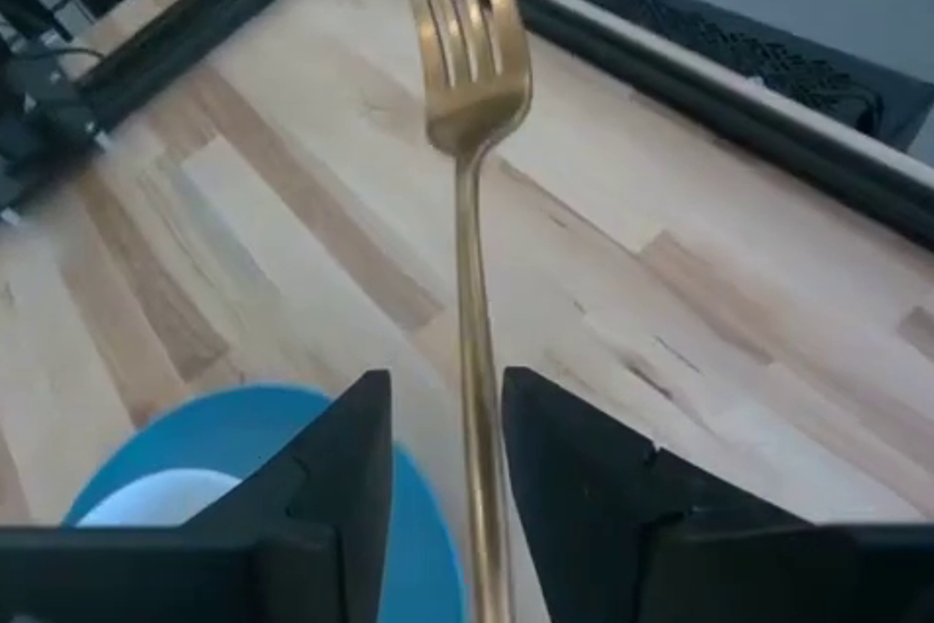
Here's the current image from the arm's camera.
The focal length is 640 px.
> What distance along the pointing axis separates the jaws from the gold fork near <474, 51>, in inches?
The along-axis distance from the fingertips to the gold fork near <474, 51> works out to 2.1 inches.
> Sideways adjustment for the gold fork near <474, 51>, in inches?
I need to move sideways to line up with the gold fork near <474, 51>, and the move is 0.3 inches right.
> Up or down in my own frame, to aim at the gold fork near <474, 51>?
Per the wrist feed, pointing the jaws at the gold fork near <474, 51> needs a move up.
